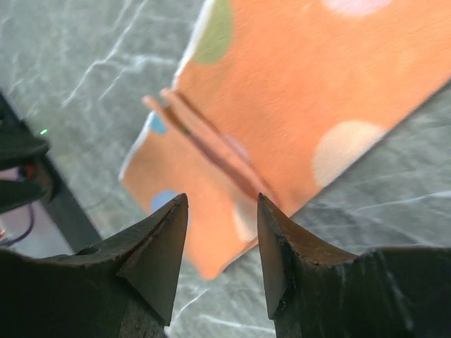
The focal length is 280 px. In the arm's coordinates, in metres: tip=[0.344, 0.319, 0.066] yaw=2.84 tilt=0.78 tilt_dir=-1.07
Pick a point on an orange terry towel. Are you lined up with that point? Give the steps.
Orange terry towel: pixel (289, 87)
Going straight down, the gripper lands at: (262, 176)
Gap right in the picture ≈ 0.016 m
Gap up in the picture ≈ 0.057 m
Picture right, in the arm's axes = (cos(yaw), sin(yaw)) = (cos(2.84), sin(2.84)) = (-0.955, 0.297)
Picture up, in the arm's axes = (-sin(yaw), cos(yaw)) = (-0.297, -0.955)
Move = gap right · picture right + gap up · picture up = 0.016 · (-0.955, 0.297) + 0.057 · (-0.297, -0.955) = (-0.032, -0.050) m
Goal = tip + move = (0.344, 0.319) + (-0.032, -0.050) = (0.312, 0.269) m
Length of the move = √((-0.032)² + (-0.050)²) = 0.059 m
Lined up (within 0.02 m)? 0.059 ≥ 0.02, so no
